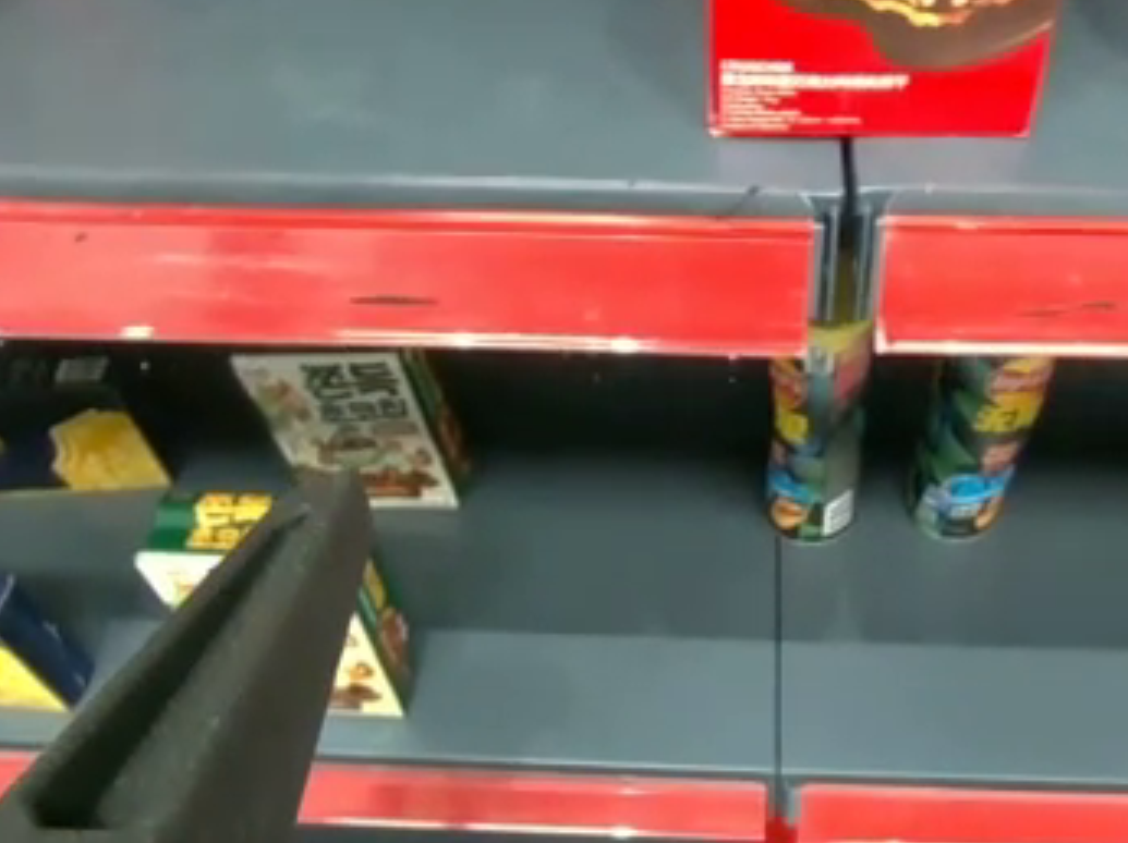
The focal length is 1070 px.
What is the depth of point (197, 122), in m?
0.34
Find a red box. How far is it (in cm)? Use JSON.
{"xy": [864, 40], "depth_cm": 32.1}
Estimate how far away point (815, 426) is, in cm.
67.4
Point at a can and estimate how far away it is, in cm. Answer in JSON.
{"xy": [989, 393], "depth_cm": 65.8}
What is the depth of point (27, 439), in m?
0.75
